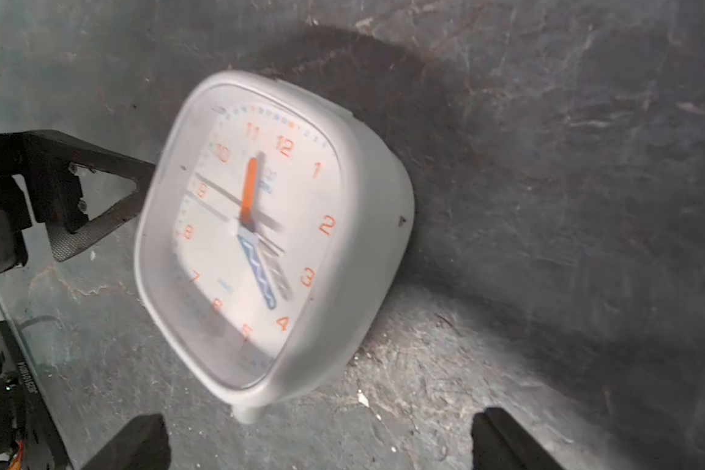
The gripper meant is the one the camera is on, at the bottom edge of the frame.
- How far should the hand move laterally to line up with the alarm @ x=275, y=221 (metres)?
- Left by 0.014 metres
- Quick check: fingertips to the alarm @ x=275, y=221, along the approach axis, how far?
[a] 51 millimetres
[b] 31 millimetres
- a
